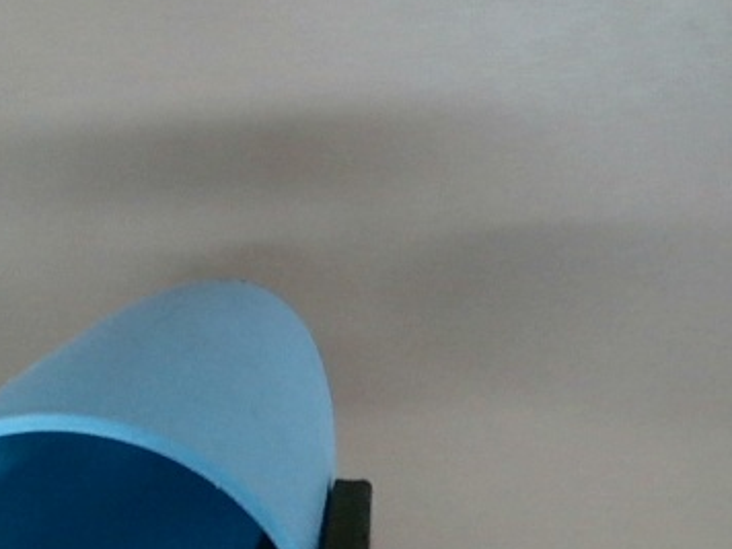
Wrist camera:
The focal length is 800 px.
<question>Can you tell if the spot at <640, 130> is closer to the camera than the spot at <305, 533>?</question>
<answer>No.</answer>
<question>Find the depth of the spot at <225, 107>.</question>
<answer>Around 294 millimeters.</answer>
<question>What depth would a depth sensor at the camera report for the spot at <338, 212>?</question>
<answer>Around 301 millimeters.</answer>
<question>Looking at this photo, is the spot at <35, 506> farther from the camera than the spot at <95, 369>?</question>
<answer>Yes.</answer>
